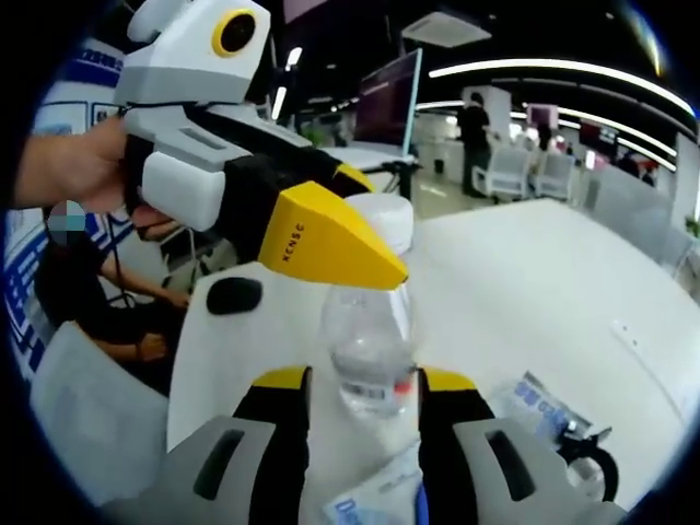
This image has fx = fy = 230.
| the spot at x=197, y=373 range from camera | 20.4 cm |
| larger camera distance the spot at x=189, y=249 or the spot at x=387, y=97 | The spot at x=189, y=249 |
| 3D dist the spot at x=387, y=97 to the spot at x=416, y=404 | 56.6 cm |
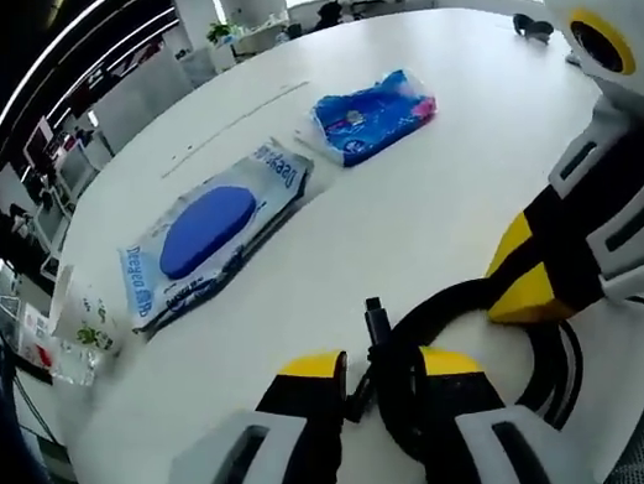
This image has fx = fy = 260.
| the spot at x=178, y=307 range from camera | 18.5 cm |
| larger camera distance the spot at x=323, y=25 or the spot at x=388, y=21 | The spot at x=323, y=25 |
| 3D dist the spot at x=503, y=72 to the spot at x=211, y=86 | 77.0 cm |
